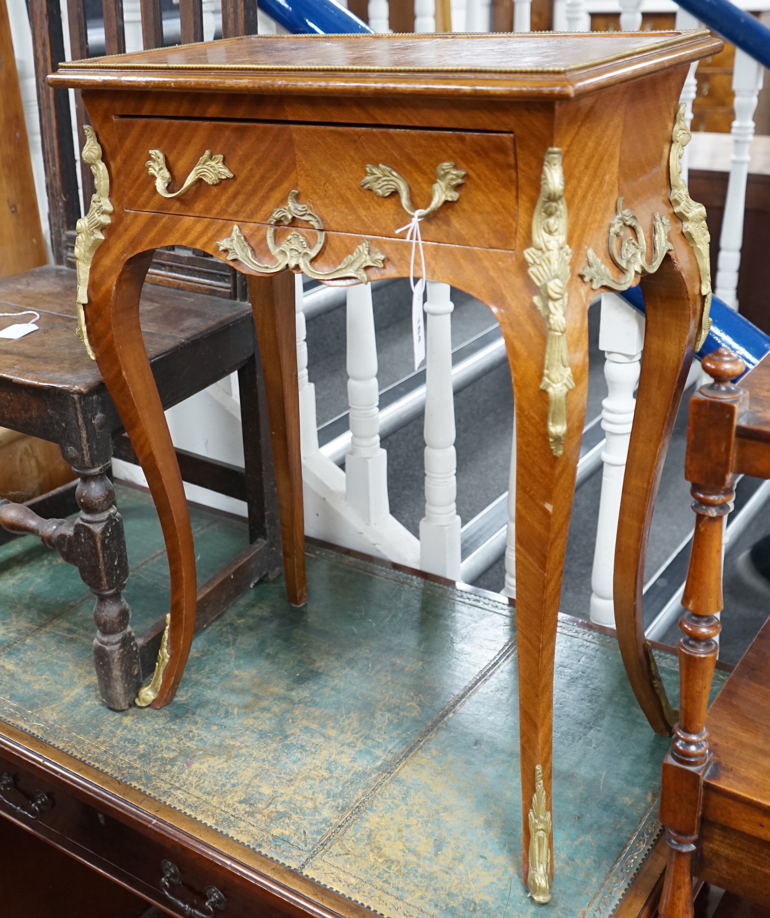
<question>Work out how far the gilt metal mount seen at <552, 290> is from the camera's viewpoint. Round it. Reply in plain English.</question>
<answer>Roughly 133 cm from the viewpoint.</answer>
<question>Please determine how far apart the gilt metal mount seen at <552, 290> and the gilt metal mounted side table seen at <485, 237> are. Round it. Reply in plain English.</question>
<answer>Approximately 9 cm.</answer>
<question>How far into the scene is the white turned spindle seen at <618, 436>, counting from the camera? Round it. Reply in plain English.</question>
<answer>Somewhere near 195 cm.</answer>
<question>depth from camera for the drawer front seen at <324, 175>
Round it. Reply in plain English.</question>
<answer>That's 145 cm.</answer>
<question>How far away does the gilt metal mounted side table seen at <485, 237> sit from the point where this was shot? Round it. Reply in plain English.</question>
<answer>It's roughly 138 cm from the lens.</answer>
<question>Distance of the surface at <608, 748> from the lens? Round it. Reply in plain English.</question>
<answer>Maybe 179 cm.</answer>
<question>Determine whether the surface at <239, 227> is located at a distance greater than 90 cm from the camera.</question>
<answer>Yep.</answer>
